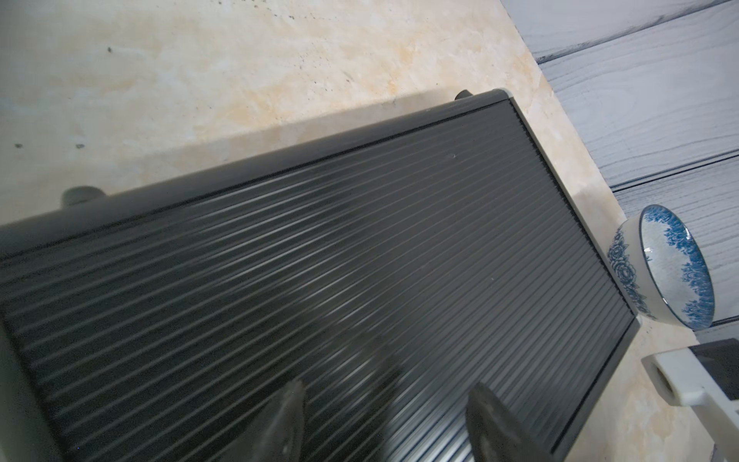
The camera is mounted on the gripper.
How far is the spot at column 509, row 378 away from the spot at column 248, row 444?
A) 0.440 m
B) 0.231 m
C) 0.121 m
D) 0.839 m
Answer: C
Tell me which of the spot at column 628, row 193 and the spot at column 248, row 444 is more distant from the lens.
A) the spot at column 628, row 193
B) the spot at column 248, row 444
Answer: A
Is the spot at column 562, row 354 nearer the camera than the spot at column 145, row 215, or is it the reverse?
A) the spot at column 562, row 354
B) the spot at column 145, row 215
Answer: B
how far away is the spot at column 207, row 16 from the spot at column 145, row 215
A) 0.083 m
B) 0.168 m
C) 0.681 m
D) 0.338 m
Answer: B
Would you say the spot at column 509, row 378 lies more than 0.07 m from where the camera is?
A) No
B) Yes
Answer: B
Camera distance of the spot at column 622, row 428?
A) 0.087 m
B) 0.051 m
C) 0.247 m
D) 0.146 m
Answer: C
